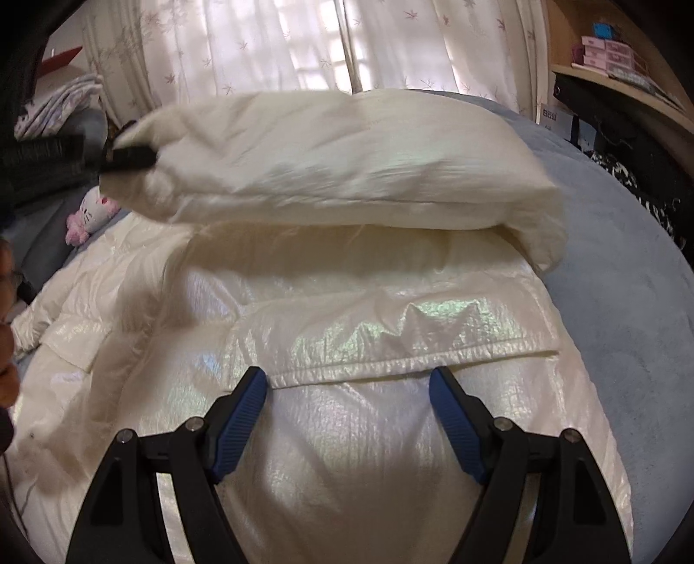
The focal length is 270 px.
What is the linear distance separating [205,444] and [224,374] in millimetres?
68

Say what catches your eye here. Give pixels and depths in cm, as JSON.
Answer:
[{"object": "jacket", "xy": [347, 434], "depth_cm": 9.7}]

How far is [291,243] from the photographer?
0.18 meters

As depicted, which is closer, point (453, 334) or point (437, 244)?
point (453, 334)

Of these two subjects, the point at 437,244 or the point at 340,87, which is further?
the point at 340,87

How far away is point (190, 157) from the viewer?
119mm

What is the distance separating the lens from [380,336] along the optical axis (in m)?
0.12

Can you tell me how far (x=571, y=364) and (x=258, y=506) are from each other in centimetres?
15.7

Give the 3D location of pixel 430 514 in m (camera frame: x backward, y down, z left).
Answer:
(-0.068, 0.075, -0.029)

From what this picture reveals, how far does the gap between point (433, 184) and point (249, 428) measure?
131 mm

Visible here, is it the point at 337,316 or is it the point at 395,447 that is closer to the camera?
the point at 395,447

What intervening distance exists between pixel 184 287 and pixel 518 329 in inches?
8.88

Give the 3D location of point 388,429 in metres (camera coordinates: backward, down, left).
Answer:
(-0.095, 0.050, -0.016)

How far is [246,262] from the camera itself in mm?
179

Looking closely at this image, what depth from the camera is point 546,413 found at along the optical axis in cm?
7.8

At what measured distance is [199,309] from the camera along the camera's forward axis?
166 mm

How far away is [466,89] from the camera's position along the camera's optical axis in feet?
2.74

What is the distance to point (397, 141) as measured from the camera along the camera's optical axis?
0.12 meters
